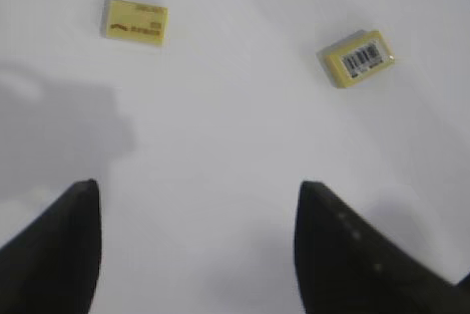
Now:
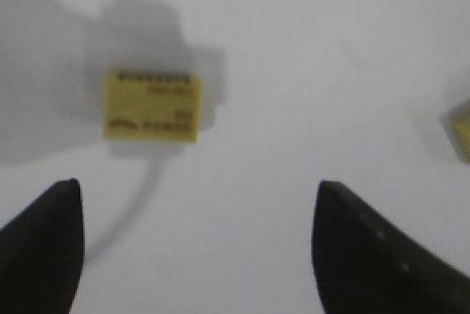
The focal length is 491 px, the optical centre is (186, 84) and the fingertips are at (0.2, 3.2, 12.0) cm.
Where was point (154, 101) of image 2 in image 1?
[138, 14]
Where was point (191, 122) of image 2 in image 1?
[160, 31]
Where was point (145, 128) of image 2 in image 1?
[132, 31]
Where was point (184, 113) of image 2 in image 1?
[156, 24]
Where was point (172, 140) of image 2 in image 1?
[148, 42]
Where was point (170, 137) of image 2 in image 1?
[147, 39]
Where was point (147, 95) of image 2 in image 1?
[135, 10]
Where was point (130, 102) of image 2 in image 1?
[124, 14]
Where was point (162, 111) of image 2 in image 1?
[143, 21]
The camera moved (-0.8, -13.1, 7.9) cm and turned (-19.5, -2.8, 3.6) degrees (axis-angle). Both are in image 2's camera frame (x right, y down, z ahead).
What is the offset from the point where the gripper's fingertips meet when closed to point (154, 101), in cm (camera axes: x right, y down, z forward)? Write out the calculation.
Match in image 1: (138, 14)
Lens distortion: small
With the camera's turn undone = (138, 14) rotated by (19.5, 2.8, -3.6) degrees = (148, -169)
Disparity in y = -169 − 101 = -270 px
Pixels from centre = -169 − 84 = -253 px
Depth = (focal length × move down − pixels from centre × move ahead) / disparity = (491 × (-13.1) − (-253) × 7.9) / (-270) = (-6432.1 − (-1998.7)) / (-270) = -4433.4 / (-270) = 16.4 cm
Right of the camera = (x − centre x) × depth / focal length = (154 − 186) × 16.4 / 491 = -1.1 cm
Down from the camera = (y − centre y) × depth / focal length = (101 − 84) × 16.4 / 491 = 0.6 cm
Offset = (right, down, depth) − fingertips = (-1.1, 0.6, 16.4) − (0.2, 3.2, 12.0) = (-1.3, -2.6, 4.4) cm
Between the fingers? no
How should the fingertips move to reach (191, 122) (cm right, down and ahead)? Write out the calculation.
Match in image 1: (160, 31)
Lens distortion: small
With the camera's turn undone = (160, 31) rotated by (19.5, 2.8, -3.6) degrees = (174, -150)
Disparity in y = -150 − 122 = -272 px
Pixels from centre = -150 − 84 = -234 px
Depth = (focal length × move down − pixels from centre × move ahead) / disparity = (491 × (-13.1) − (-234) × 7.9) / (-272) = (-6432.1 − (-1848.6)) / (-272) = -4583.5 / (-272) = 16.9 cm
Right of the camera = (x − centre x) × depth / focal length = (191 − 186) × 16.9 / 491 = 0.2 cm
Down from the camera = (y − centre y) × depth / focal length = (122 − 84) × 16.9 / 491 = 1.3 cm
Offset = (right, down, depth) − fingertips = (0.2, 1.3, 16.9) − (0.2, 3.2, 12.0) = (0.0, -1.9, 4.9) cm
Between the fingers? no
